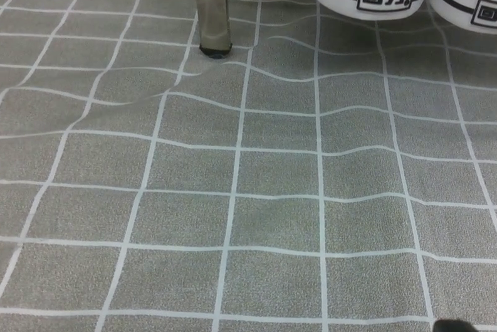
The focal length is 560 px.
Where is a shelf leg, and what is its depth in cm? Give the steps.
Pixel: (213, 22)
Edges: (198, 25), (229, 22)
Apparent span = √((229 − 198)² + (25 − 22)²) = 31 px
Physical span ≈ 2.3 cm
Depth = focal length × physical span / apparent span = 560 × 2.3 / 31 = 41.5 cm
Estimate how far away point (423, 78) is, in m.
0.43
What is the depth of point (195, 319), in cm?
26.1
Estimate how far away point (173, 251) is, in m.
0.29
